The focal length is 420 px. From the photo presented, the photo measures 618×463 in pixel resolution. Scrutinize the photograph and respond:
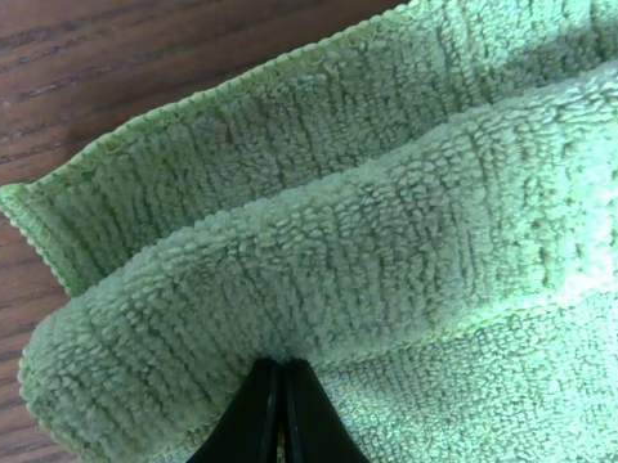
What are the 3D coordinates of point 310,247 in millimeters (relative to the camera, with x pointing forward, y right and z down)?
(78, 0, 3)

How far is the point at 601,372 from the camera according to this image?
0.097m

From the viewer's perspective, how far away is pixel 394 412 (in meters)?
0.095

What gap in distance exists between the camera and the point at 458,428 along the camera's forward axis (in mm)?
97

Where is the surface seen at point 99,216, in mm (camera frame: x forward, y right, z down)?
(84, -44, -3)

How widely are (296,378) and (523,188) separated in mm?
56

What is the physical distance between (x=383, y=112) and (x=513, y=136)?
2.6cm

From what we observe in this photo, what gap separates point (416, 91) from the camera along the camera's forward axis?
90 millimetres

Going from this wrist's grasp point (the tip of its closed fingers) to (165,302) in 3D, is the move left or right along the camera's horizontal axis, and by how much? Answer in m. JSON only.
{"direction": "left", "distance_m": 0.019}

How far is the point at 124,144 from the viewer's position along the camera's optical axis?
0.082m

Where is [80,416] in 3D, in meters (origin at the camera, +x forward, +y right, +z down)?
(0.076, -0.043, 0.035)

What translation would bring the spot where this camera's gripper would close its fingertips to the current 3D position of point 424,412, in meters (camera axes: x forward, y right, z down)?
(0.001, 0.033, 0.007)

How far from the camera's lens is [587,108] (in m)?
0.078

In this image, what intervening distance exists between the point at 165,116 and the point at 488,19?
69 mm

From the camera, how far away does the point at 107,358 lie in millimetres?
75

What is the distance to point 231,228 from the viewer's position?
7.8 centimetres

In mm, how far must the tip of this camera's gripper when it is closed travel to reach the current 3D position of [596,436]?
75

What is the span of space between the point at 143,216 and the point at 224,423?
0.045 m

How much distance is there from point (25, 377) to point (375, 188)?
75 mm

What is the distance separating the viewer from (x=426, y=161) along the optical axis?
7.8cm

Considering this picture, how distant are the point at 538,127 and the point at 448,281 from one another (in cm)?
3.2
